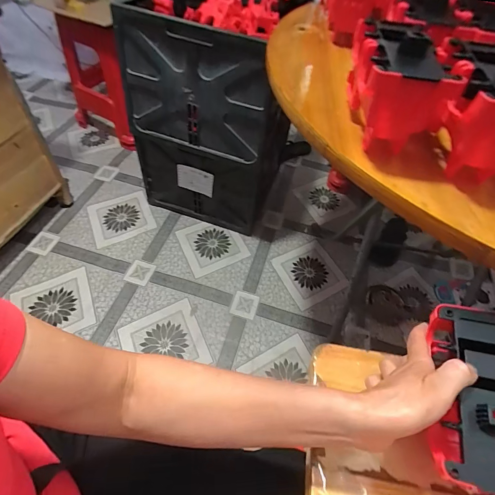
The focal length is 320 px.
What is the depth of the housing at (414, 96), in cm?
37.0
